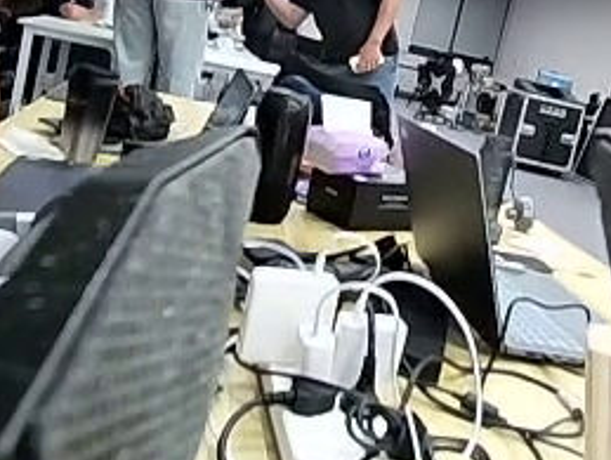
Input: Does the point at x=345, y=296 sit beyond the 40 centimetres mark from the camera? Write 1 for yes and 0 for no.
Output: 1
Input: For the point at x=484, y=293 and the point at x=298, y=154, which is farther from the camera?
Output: the point at x=298, y=154
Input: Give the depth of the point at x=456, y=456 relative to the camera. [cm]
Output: 57.3 centimetres
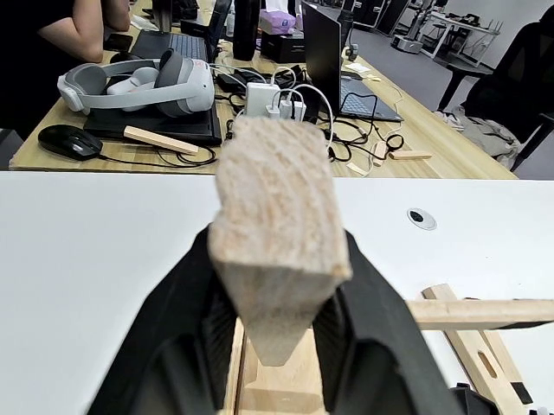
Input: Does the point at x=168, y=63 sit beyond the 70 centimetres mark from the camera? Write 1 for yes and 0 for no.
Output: 0
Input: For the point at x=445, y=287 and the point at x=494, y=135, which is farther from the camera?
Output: the point at x=494, y=135
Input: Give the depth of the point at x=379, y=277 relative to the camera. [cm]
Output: 6.5 centimetres
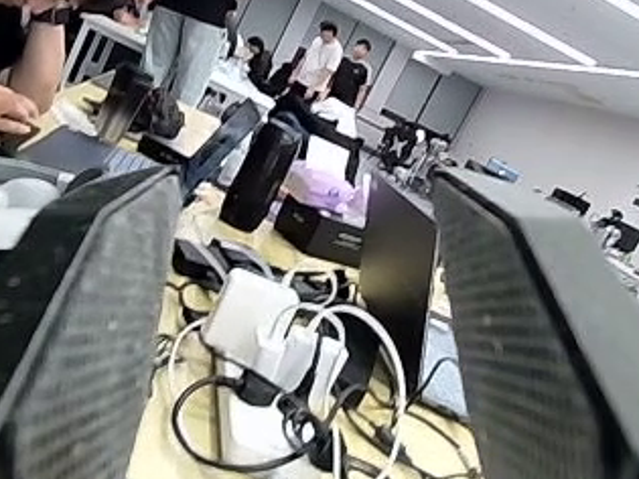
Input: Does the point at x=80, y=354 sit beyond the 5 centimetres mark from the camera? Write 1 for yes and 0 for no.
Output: 1
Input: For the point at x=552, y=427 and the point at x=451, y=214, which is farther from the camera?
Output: the point at x=451, y=214
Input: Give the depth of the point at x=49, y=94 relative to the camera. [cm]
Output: 112.7 centimetres
